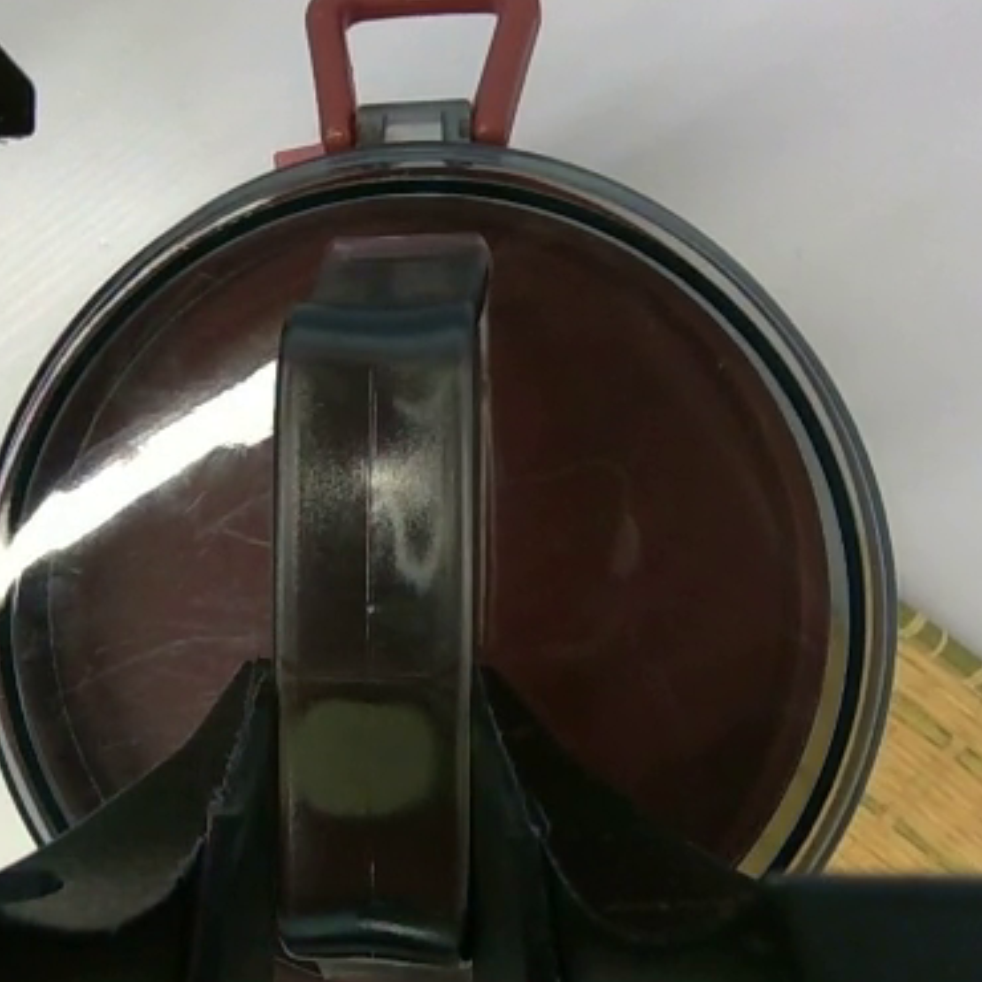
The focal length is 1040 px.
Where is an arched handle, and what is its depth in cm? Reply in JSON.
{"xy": [378, 484], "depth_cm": 11.6}
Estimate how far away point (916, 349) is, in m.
0.38
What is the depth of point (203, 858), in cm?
8.0
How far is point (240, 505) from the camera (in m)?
0.16
